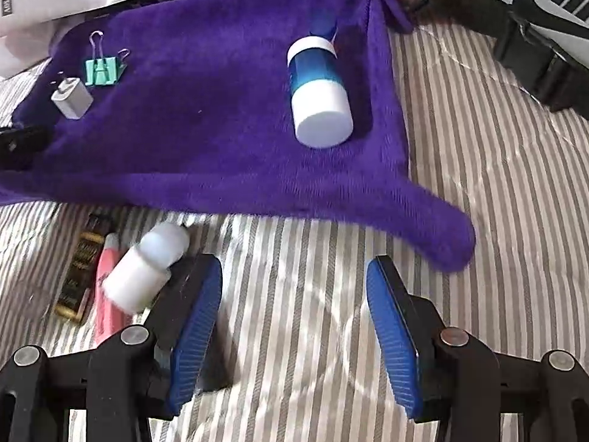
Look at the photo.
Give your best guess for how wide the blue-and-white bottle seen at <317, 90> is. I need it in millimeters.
approx. 34 millimeters
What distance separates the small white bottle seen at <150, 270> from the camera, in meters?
approx. 0.188 meters
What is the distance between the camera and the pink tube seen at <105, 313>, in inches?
approx. 7.5 inches
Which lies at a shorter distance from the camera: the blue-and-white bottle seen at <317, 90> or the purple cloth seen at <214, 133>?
the blue-and-white bottle
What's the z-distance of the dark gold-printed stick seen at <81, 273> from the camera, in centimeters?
approx. 21.2 centimeters
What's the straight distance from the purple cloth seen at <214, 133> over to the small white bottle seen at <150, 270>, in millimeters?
approx. 113 millimeters
